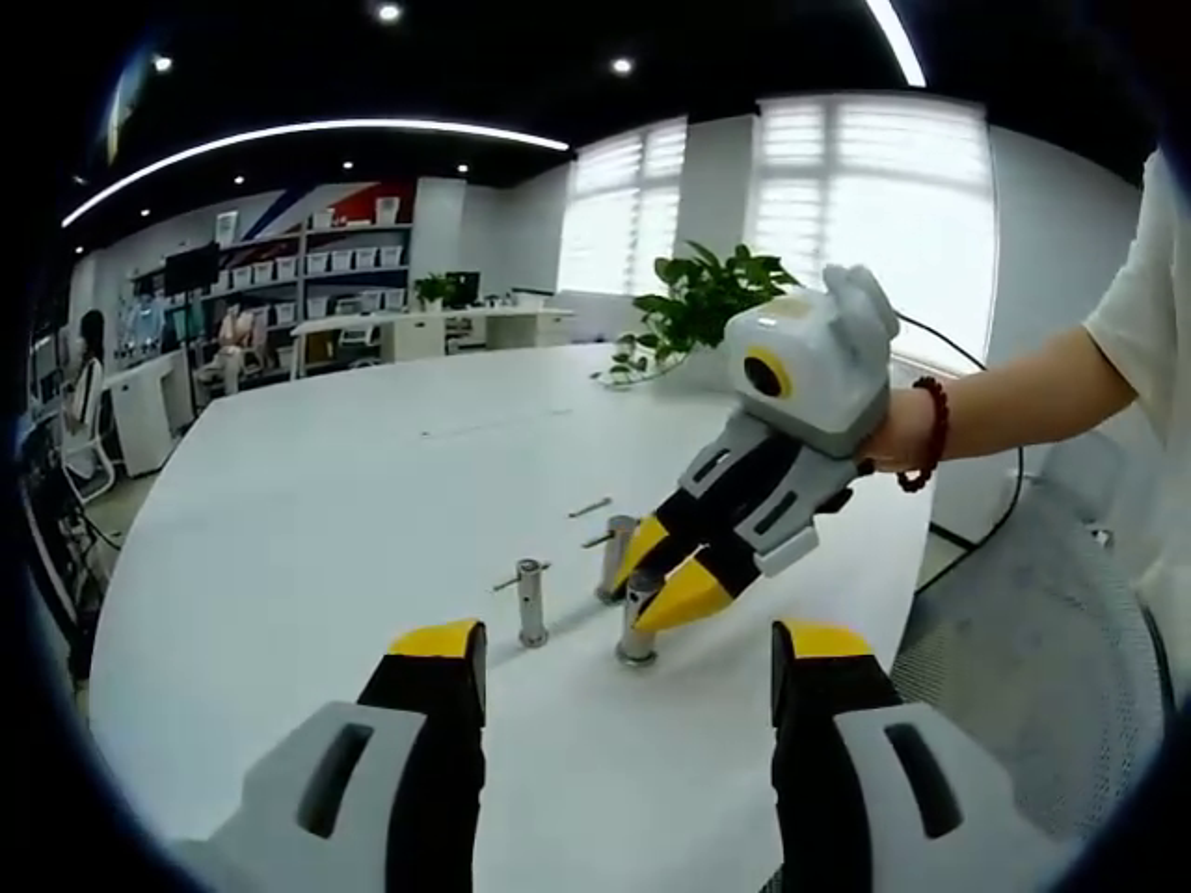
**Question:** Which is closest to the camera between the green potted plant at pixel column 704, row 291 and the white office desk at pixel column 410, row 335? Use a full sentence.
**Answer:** Of the green potted plant at pixel column 704, row 291 and the white office desk at pixel column 410, row 335, the camera is closer to the green potted plant.

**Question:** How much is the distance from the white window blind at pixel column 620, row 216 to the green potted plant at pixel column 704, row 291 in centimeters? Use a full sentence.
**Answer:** Between the white window blind at pixel column 620, row 216 and the green potted plant at pixel column 704, row 291, the distance is 308.3 cm.

